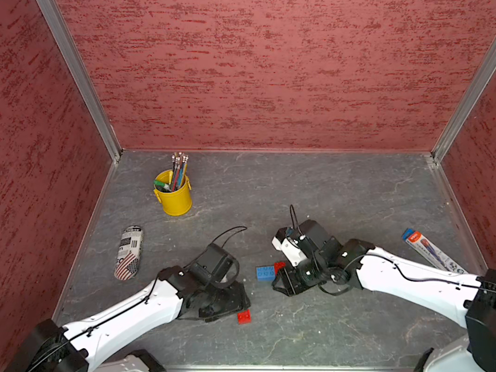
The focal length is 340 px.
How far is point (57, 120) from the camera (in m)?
0.917
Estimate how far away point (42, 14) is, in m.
0.855
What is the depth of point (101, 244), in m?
0.988
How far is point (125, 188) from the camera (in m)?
1.137
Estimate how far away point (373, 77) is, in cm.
101.3
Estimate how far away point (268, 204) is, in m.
1.088
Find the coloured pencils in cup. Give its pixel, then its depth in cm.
(180, 160), 97.0 cm
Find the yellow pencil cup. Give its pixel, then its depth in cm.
(178, 202), 103.6 cm
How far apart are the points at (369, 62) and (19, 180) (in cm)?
96.0
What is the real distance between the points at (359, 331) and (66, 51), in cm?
108.4
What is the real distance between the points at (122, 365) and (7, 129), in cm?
55.9
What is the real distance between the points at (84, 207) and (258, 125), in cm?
62.3
